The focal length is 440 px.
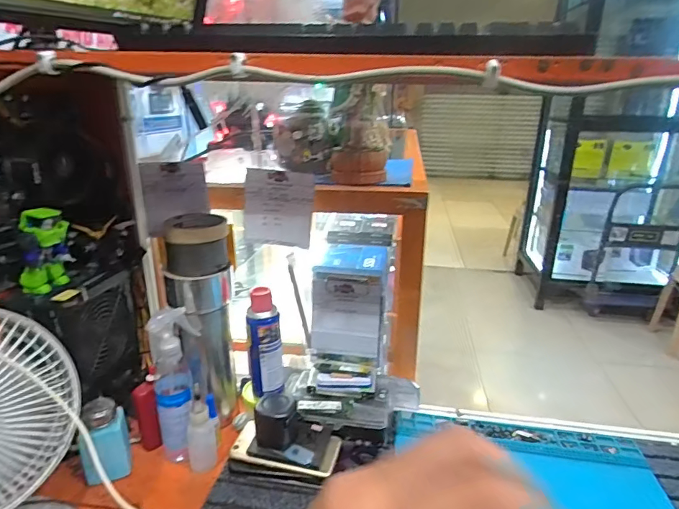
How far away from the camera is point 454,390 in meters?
2.08

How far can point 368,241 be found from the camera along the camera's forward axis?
1201 mm

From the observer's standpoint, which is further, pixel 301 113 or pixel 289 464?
pixel 301 113

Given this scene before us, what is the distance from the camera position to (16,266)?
557mm

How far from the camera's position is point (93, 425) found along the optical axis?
56.2cm

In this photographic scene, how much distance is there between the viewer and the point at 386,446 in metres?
0.63

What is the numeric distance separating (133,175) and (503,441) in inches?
26.45

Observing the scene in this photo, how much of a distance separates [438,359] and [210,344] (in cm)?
167.7

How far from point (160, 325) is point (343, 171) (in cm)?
33.2

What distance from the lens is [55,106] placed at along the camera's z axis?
1.962ft

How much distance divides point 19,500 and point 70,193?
35.1 centimetres

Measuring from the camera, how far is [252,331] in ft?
2.11

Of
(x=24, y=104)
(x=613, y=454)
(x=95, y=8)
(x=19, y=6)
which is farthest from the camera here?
(x=613, y=454)

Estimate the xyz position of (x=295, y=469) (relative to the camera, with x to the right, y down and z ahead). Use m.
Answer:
(-0.058, 0.279, 0.573)

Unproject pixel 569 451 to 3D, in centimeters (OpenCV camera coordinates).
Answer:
(33.2, 28.5, 63.6)

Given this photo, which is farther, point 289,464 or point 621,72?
point 289,464

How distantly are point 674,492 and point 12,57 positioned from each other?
0.92 meters

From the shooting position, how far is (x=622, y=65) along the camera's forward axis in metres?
0.34

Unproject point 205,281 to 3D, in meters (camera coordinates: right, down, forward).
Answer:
(-0.190, 0.038, 0.623)

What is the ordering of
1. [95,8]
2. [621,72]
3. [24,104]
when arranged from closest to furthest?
[621,72], [95,8], [24,104]

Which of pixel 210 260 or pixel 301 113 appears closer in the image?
pixel 210 260

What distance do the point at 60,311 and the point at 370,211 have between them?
1.409 feet

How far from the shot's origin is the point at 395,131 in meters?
2.50
